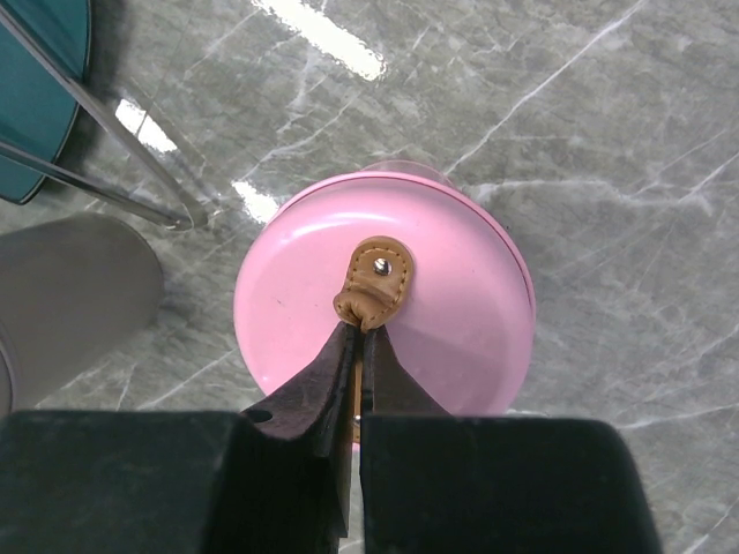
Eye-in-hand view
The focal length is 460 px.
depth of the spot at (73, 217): 343mm
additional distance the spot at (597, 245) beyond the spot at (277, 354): 151mm
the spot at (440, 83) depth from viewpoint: 295mm
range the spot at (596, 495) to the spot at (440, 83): 300mm
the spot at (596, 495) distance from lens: 30mm
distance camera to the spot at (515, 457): 32mm
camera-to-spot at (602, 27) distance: 274mm
